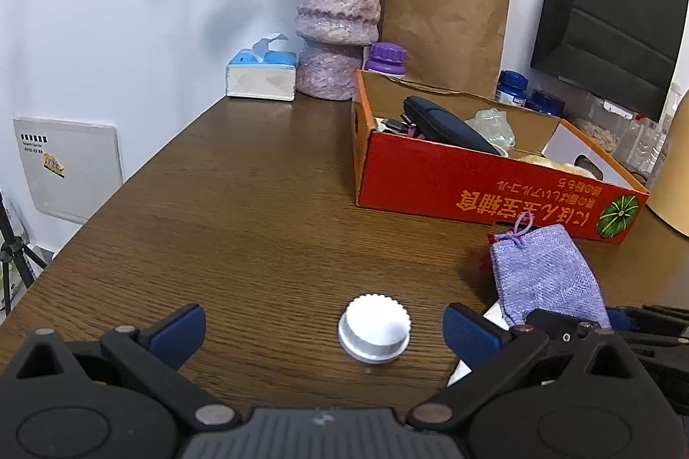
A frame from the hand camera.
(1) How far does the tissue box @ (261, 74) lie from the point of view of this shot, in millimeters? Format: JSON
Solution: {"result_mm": 506}
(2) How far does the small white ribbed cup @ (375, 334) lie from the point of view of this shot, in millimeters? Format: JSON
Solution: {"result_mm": 189}
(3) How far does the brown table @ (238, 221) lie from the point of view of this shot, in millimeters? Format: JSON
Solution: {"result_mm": 282}
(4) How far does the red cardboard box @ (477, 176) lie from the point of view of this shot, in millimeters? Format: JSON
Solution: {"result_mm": 291}
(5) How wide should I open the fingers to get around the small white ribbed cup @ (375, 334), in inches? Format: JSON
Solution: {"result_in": 1.5}
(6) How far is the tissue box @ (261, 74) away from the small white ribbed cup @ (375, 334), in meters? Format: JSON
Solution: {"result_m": 0.430}
